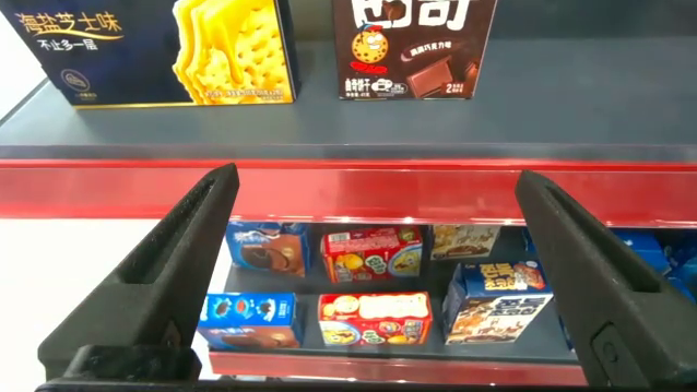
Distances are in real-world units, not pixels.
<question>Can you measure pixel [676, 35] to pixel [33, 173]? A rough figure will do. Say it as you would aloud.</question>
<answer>Forty-six centimetres.</answer>
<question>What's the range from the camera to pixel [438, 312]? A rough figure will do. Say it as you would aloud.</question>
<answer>Fifty centimetres.</answer>
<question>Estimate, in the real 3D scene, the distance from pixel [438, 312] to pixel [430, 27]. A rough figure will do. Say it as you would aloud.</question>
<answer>Forty-one centimetres.</answer>
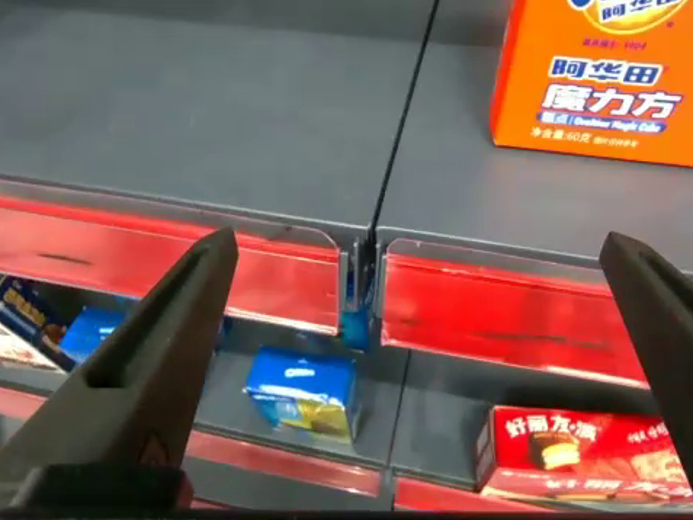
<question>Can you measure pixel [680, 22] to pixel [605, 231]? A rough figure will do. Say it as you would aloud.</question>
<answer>Eight centimetres.</answer>
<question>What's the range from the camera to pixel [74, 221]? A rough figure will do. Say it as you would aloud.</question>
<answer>Twenty-two centimetres.</answer>
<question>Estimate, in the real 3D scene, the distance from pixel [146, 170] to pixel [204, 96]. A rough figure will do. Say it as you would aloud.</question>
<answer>Five centimetres.</answer>
